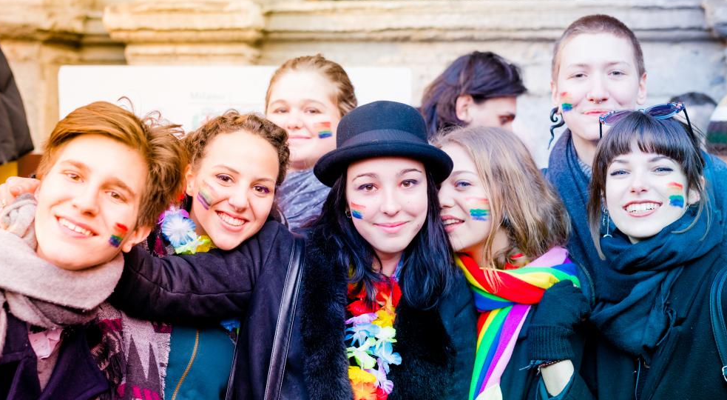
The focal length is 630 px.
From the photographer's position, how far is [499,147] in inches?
102

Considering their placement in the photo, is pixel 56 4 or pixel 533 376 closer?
pixel 533 376

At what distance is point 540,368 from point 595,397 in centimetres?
24

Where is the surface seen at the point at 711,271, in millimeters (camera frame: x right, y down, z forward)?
(1156, 237, 2088)

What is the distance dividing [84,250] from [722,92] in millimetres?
4409

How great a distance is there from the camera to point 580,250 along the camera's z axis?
2.66 m

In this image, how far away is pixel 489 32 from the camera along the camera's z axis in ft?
15.0

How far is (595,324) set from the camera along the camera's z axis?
2.25 metres

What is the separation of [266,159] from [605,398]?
1471mm

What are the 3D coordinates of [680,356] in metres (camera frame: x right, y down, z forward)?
(1.03, 0.51, 2.05)

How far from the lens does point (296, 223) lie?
308cm

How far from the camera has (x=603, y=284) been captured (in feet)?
7.71

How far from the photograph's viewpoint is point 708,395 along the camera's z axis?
6.47 ft

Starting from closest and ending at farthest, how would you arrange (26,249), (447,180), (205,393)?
(26,249) < (205,393) < (447,180)

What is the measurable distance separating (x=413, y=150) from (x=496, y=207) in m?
0.48

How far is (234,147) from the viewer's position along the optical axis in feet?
7.53

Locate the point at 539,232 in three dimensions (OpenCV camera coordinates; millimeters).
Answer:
(707, 129, 2521)

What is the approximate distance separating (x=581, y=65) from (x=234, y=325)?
1.92m

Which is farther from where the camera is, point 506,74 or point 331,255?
point 506,74

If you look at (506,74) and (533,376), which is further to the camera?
(506,74)

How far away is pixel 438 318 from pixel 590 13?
310 centimetres

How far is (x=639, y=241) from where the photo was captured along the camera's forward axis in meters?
2.21

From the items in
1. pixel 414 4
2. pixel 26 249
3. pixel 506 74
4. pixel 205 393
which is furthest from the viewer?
pixel 414 4
